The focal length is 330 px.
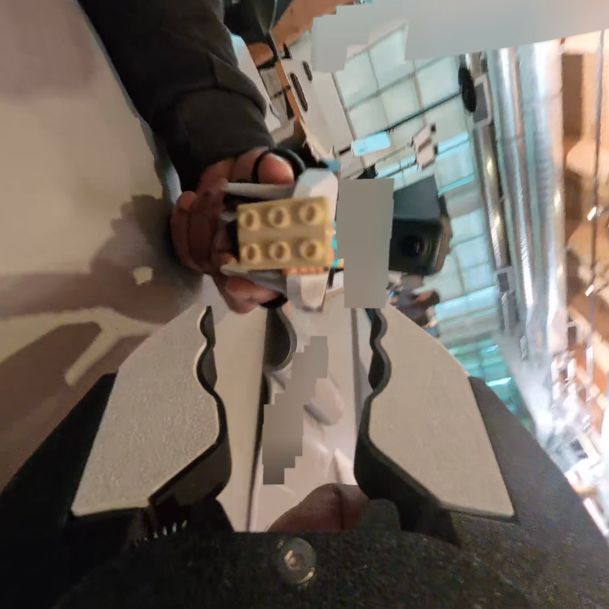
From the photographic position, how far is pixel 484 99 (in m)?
4.992

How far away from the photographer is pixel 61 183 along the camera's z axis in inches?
7.20

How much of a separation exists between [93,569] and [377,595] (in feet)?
0.140

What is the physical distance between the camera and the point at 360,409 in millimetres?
603

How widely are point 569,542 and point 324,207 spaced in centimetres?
7.7

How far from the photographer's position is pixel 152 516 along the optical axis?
58 mm

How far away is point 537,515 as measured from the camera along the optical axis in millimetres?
59

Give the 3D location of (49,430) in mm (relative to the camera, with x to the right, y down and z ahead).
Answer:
(-107, 54, 133)

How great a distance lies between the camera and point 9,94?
0.566 feet

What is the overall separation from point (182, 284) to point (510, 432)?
22.7cm

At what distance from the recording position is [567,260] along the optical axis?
514.5 centimetres

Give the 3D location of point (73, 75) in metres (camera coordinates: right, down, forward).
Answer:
(-0.147, -0.143, 0.219)

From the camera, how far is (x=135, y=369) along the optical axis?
0.289ft

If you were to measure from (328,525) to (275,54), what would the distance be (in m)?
1.997

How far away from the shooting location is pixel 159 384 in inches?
3.28

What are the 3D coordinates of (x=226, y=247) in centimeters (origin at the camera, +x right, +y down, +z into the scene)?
(-4.8, -3.3, 20.6)

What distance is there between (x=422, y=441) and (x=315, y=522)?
0.095m

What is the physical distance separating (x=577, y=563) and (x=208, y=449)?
0.067 meters
